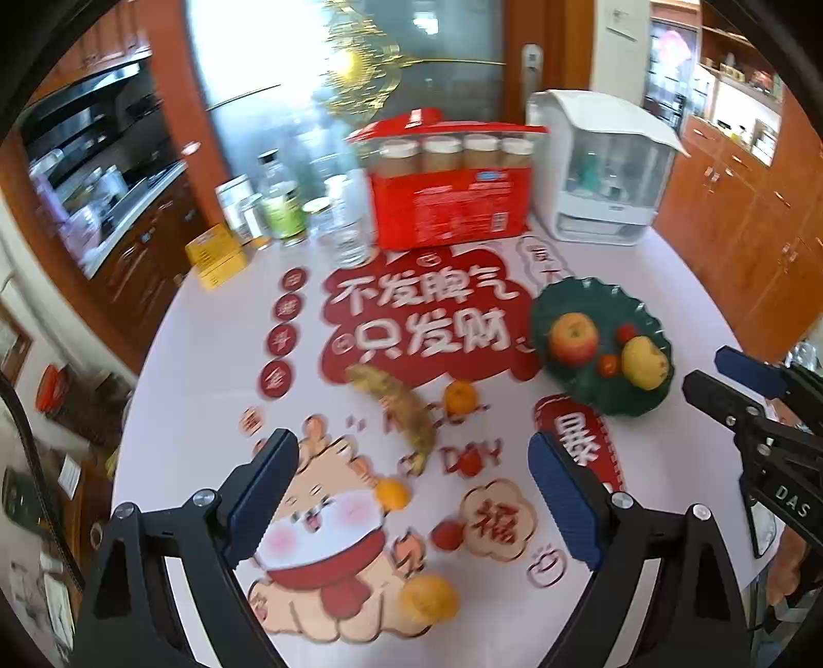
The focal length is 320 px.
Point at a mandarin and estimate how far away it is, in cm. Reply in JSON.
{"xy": [460, 397], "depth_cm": 34.0}
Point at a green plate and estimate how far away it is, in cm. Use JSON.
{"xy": [630, 405], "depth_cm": 32.5}
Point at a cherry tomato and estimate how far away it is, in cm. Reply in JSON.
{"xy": [609, 365], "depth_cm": 35.3}
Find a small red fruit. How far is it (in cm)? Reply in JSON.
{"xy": [624, 333], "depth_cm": 38.0}
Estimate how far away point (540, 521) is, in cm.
28.0
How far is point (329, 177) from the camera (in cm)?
56.1
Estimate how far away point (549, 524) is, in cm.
27.6
